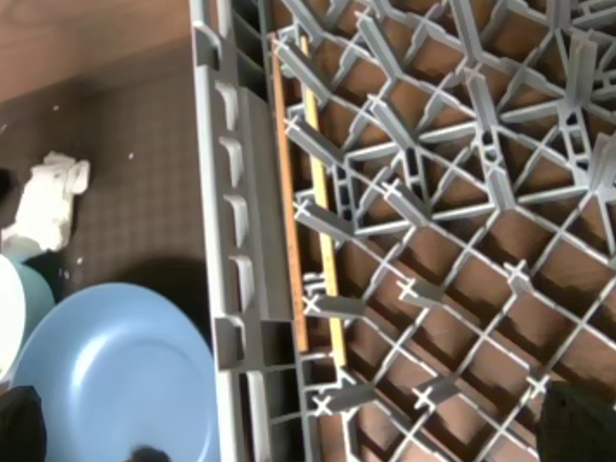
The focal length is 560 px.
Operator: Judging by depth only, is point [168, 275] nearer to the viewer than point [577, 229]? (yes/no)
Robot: no
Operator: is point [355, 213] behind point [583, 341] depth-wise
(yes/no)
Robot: yes
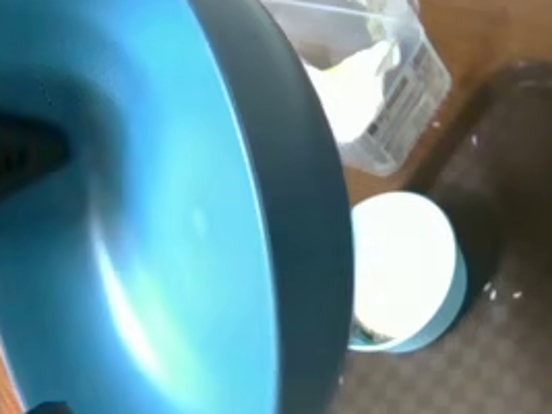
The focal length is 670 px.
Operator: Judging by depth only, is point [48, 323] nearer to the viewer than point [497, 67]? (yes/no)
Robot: yes
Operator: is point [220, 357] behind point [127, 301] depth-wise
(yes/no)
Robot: no
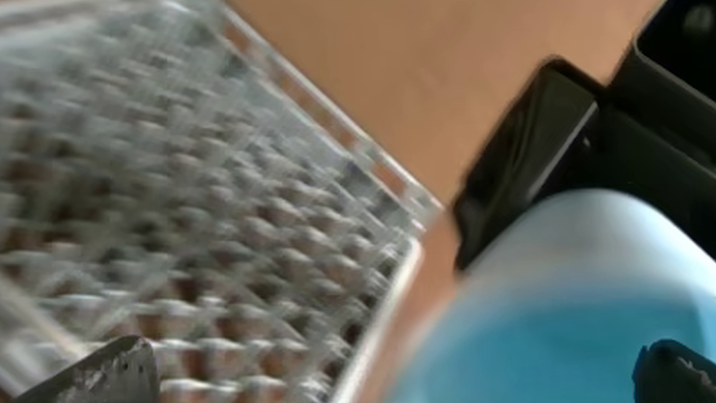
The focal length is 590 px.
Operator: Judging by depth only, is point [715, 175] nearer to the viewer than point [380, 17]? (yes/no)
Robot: yes
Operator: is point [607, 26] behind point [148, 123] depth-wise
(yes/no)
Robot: yes
